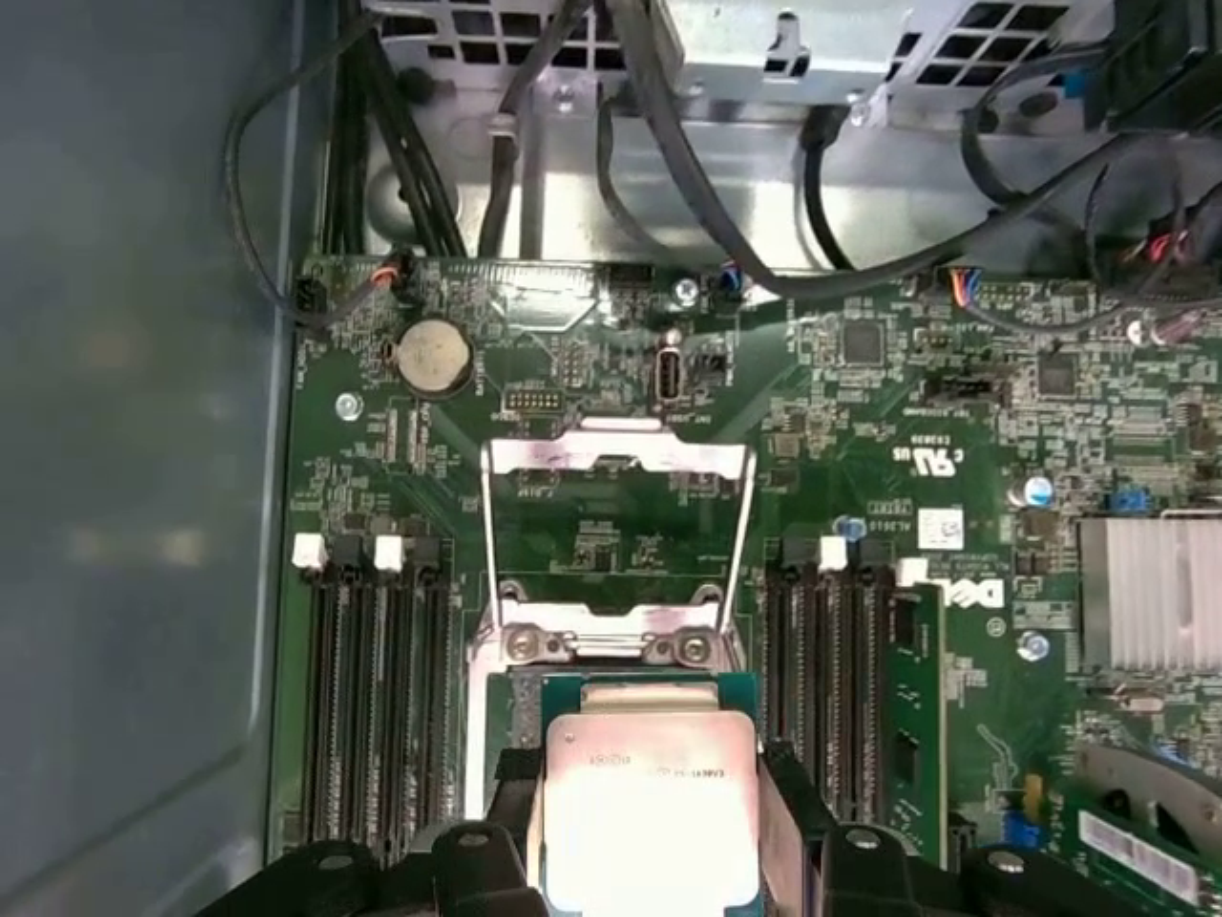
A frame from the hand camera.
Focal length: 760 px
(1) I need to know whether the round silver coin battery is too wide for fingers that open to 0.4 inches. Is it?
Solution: Yes
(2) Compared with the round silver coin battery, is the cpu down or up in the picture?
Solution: down
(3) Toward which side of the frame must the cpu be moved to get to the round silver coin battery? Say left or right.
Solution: left
